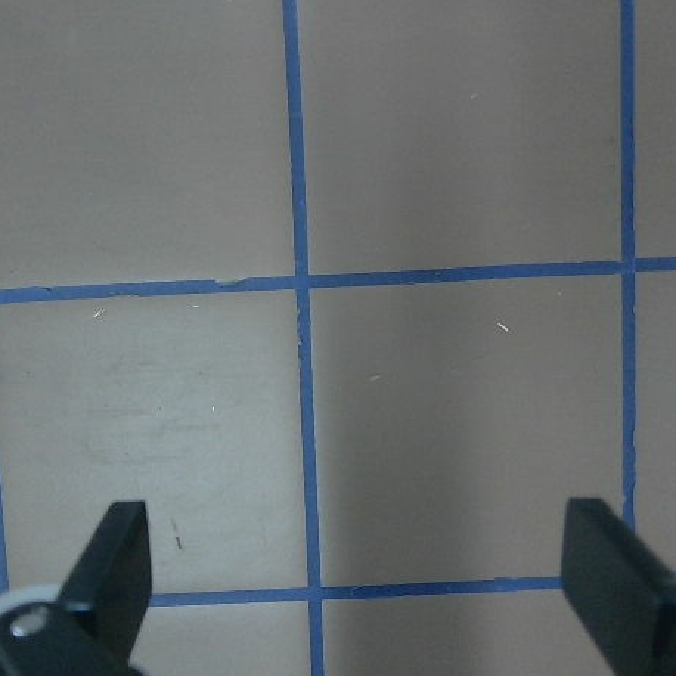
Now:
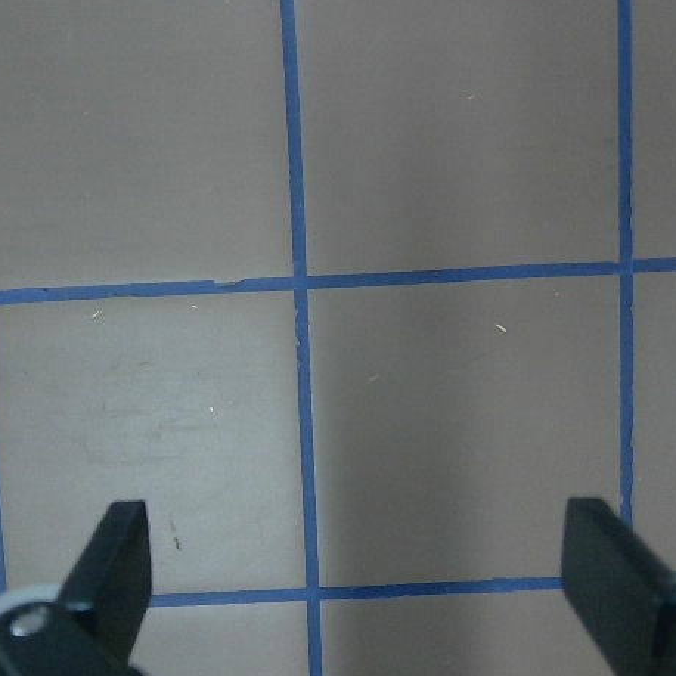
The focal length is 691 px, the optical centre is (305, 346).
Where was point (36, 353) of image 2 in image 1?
[37, 352]
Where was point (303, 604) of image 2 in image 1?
[304, 604]
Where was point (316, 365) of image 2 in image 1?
[318, 364]
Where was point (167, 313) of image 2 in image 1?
[169, 312]
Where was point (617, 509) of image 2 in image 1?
[619, 510]
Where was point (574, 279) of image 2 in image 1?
[576, 279]
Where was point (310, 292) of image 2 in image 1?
[312, 292]
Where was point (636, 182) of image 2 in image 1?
[639, 181]
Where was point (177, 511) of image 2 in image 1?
[179, 510]
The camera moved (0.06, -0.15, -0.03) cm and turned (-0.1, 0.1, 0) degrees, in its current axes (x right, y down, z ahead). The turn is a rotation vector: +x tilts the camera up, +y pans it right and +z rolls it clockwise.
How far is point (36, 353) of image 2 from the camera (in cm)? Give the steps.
Match in image 1: (37, 352)
Lens distortion: small
Without the rotation = (37, 352) rotated by (0.1, -0.1, 0) degrees = (36, 351)
Disparity in y = 351 - 353 = -2 px, too small to triangulate
Estimated depth ~ 51.6 cm
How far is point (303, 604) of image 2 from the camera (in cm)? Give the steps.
Match in image 1: (304, 604)
Lens distortion: small
Without the rotation = (304, 604) rotated by (0.1, -0.1, 0) degrees = (303, 603)
Disparity in y = 603 - 604 = -1 px, too small to triangulate
Estimated depth ~ 52.9 cm
